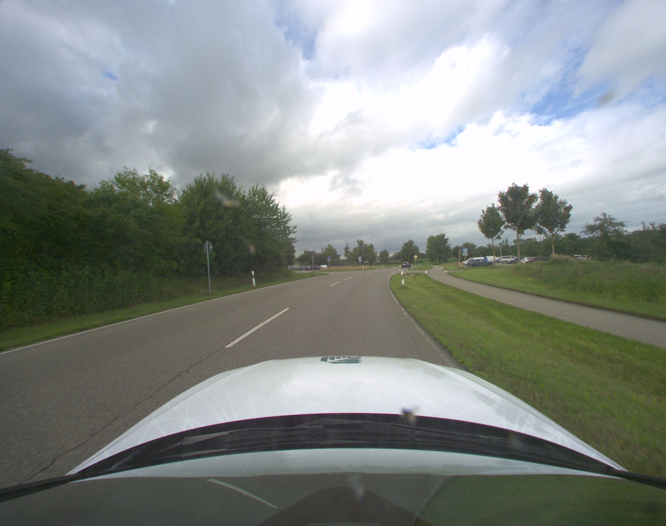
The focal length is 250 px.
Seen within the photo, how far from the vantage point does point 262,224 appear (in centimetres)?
2347

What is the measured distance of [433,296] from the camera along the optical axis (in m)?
11.2

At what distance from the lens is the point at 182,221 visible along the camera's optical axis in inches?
558

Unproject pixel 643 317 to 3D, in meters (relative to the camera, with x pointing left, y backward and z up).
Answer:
(-8.43, -6.87, -1.52)

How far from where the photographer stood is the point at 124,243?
12.1m

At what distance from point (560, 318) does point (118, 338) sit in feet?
34.3

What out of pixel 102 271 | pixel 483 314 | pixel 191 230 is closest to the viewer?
pixel 483 314

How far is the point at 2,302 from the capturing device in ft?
21.0

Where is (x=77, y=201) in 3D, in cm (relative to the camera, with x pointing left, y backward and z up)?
(967, -927, 219)

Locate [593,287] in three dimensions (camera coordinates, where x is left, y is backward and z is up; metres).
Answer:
(-10.79, -10.49, -1.06)

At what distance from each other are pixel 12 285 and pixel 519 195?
28.0 meters

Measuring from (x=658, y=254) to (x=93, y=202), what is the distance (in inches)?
1907

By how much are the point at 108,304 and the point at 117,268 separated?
2092 mm

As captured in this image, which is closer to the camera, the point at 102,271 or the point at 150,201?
the point at 102,271

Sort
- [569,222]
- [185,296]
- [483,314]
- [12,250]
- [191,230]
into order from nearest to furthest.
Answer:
1. [483,314]
2. [12,250]
3. [185,296]
4. [191,230]
5. [569,222]

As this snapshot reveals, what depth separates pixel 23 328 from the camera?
256 inches

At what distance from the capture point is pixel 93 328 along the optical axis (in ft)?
19.5

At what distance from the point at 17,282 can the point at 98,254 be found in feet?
11.2

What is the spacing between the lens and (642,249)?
2765 centimetres

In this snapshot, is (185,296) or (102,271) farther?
(185,296)

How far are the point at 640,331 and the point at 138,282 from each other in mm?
16054

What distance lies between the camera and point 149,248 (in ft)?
39.5

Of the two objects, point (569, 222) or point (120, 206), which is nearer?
point (120, 206)
